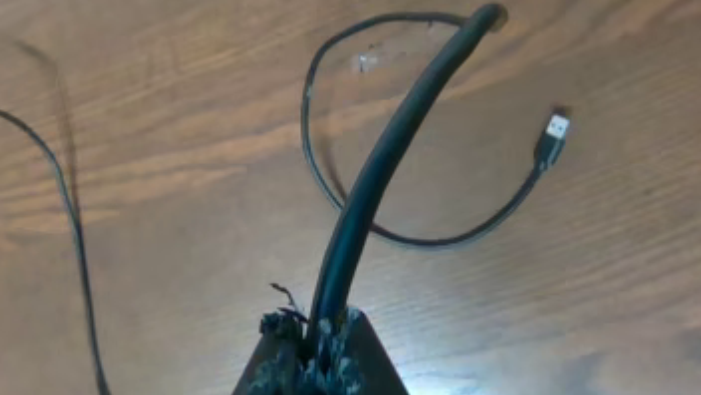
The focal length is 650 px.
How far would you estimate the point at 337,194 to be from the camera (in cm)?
45.1

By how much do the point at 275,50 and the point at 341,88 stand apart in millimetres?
57

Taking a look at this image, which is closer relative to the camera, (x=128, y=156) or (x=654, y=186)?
(x=654, y=186)

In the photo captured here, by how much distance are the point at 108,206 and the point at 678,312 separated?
395 millimetres

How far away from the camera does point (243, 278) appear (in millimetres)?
466

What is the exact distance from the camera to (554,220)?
0.42 m

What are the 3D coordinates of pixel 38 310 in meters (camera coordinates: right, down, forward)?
(-0.244, 0.088, 0.499)

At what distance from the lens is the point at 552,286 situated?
0.42 metres

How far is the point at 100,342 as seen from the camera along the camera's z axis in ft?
1.60

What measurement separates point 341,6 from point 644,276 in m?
0.26

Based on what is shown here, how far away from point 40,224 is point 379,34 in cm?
30.2

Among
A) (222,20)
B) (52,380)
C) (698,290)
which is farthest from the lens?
(52,380)

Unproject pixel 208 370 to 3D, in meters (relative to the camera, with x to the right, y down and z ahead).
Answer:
(-0.103, 0.123, 0.472)

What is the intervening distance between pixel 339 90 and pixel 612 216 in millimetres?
194

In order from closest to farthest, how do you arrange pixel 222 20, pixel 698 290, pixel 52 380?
pixel 698 290, pixel 222 20, pixel 52 380

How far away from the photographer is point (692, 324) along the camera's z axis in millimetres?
410

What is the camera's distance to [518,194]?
1.397 ft

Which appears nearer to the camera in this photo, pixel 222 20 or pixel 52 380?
pixel 222 20

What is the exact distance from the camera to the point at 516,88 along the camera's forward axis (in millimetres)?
427

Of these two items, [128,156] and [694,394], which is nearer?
[694,394]

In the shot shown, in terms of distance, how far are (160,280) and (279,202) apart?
10.9cm

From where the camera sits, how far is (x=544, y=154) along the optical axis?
16.58 inches

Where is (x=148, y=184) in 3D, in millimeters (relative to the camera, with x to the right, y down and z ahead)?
(-153, -10, 480)
